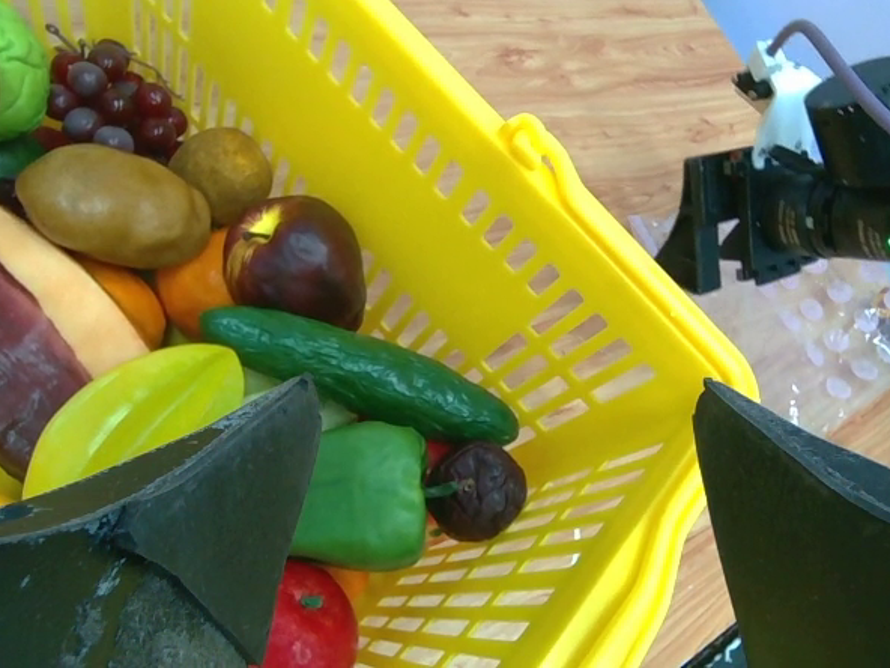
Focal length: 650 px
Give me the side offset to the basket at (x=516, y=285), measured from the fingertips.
right by 3 millimeters
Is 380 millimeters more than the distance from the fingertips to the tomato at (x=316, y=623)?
yes
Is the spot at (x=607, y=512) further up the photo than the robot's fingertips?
no
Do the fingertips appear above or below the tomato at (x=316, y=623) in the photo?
above
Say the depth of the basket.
approx. 311 millimeters
